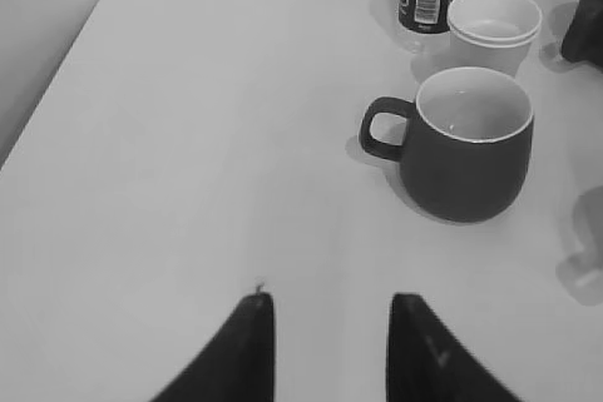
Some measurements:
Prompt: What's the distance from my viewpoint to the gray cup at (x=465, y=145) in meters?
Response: 0.382

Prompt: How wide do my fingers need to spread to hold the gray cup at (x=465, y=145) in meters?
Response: 0.104

